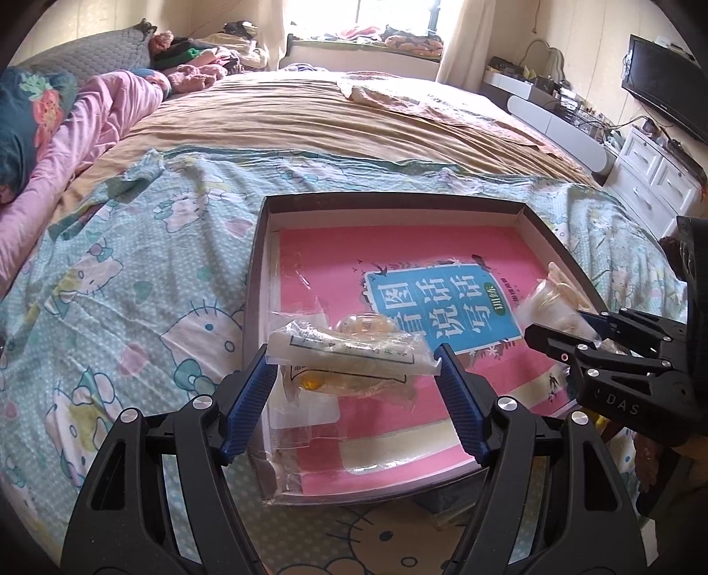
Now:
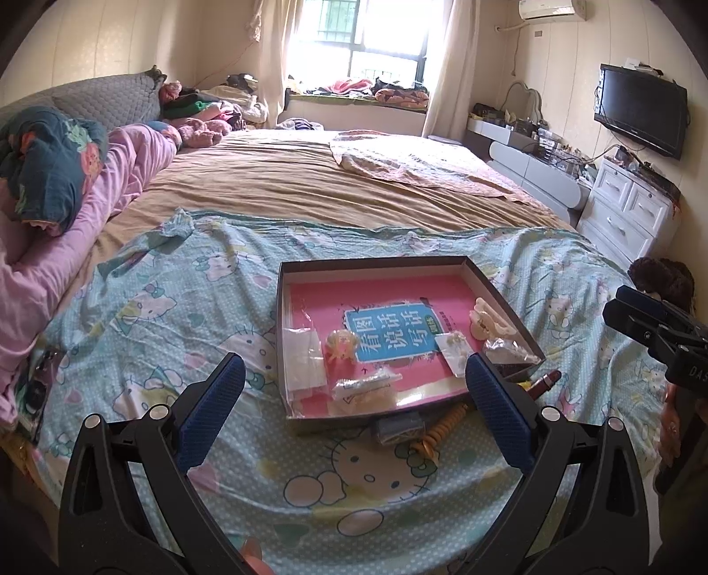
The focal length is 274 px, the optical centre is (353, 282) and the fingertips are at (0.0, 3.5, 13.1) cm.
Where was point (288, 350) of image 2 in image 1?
[273, 347]
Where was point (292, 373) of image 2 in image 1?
[279, 395]
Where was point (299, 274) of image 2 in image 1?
[293, 214]
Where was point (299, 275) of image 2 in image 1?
[294, 217]
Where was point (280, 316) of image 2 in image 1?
[258, 279]
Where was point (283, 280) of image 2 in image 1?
[269, 223]
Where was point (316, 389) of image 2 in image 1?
[321, 430]
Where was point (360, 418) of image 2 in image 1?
[401, 490]
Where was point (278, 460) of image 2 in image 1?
[260, 540]
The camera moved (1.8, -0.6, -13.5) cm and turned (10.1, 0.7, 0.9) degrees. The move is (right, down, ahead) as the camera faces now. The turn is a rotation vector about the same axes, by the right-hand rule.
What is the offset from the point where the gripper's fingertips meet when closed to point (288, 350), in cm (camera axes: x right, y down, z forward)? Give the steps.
In image 1: (273, 347)
Lens distortion: small
With the camera's turn undone = (273, 347) rotated by (-10.1, -0.7, -0.9) degrees = (266, 403)
Shift in y = 403 - 350 = 53 px
Pixels from centre = 403 - 282 = 121 px
Depth = (focal length * move down - pixels from centre * move ahead) / shift = (274 * (-0.6) - 121 * (-13.5)) / 53 = (-164.4 - (-1633.5)) / 53 = 1469.1 / 53 = 27.7 cm
Right of the camera ≈ -6.9 cm
Down from the camera ≈ 7.2 cm
Offset = (right, down, depth) - fingertips = (-6.9, 7.2, 27.7) - (0.0, 3.5, 13.1) = (-6.9, 3.7, 14.6) cm
Between the fingers? no
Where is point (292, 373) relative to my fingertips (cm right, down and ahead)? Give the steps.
In image 1: (279, 395)
Lens distortion: small
With the camera's turn undone = (279, 395) rotated by (-10.1, -0.7, -0.9) degrees = (270, 459)
Shift in y = 459 - 373 = 86 px
Pixels from centre = 459 - 282 = 177 px
Depth = (focal length * move down - pixels from centre * move ahead) / shift = (274 * (-0.6) - 177 * (-13.5)) / 86 = (-164.4 - (-2389.5)) / 86 = 2225.1 / 86 = 25.9 cm
Right of the camera ≈ -6.1 cm
Down from the camera ≈ 9.1 cm
Offset = (right, down, depth) - fingertips = (-6.1, 9.1, 25.9) - (0.0, 3.5, 13.1) = (-6.1, 5.6, 12.8) cm
Between the fingers? no
